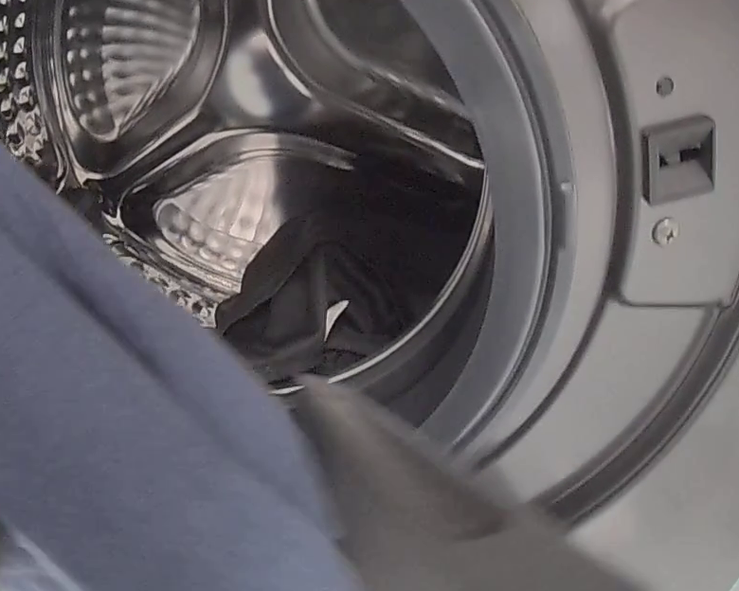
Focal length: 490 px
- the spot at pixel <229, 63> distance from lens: 38.1 cm
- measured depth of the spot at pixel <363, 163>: 43.4 cm
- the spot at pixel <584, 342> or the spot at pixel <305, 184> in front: The spot at pixel <584, 342>
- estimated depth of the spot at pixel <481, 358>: 17.6 cm
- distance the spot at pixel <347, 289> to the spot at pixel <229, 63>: 22.1 cm
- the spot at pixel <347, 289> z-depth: 33.3 cm
